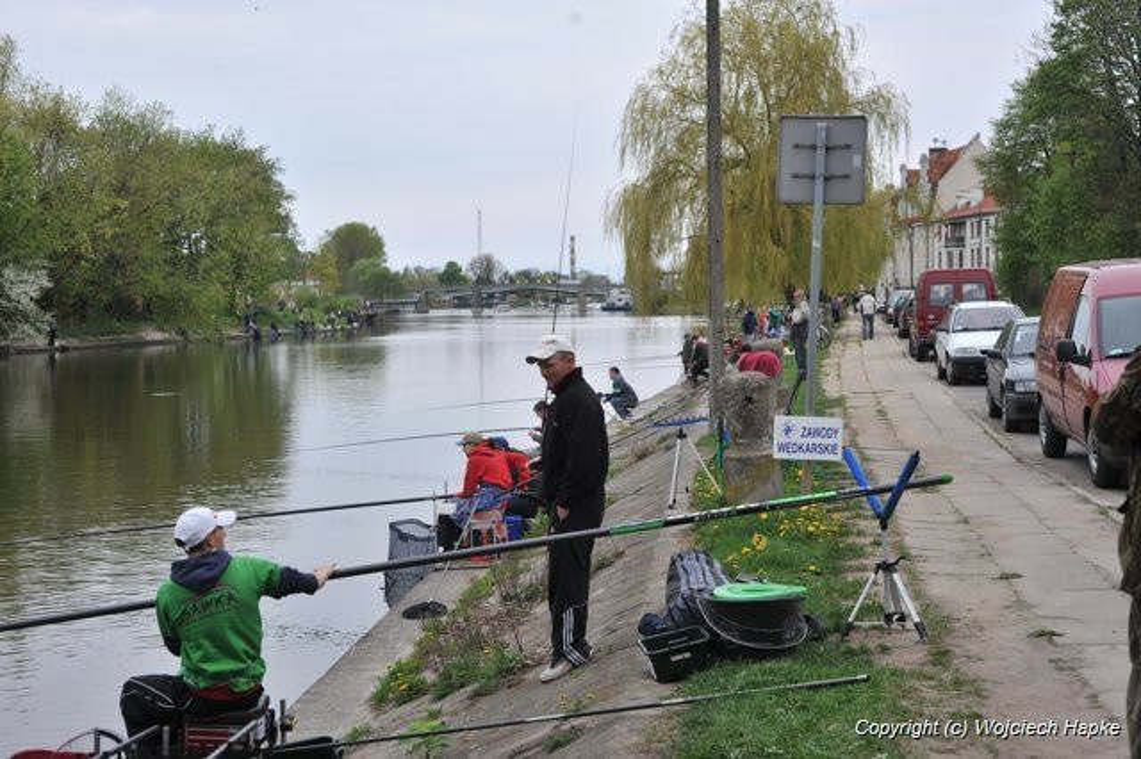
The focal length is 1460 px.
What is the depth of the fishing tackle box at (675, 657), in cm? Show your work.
Edge pixels: (647, 661), (712, 646)
Real size: about 34.0 cm
Apparent size = sqrt((712 - 647)^2 + (661 - 646)^2) = 67 px
Distance from the camera = focal length * real size / apparent size = 1460 * 34.0 / 67 = 740.9 cm
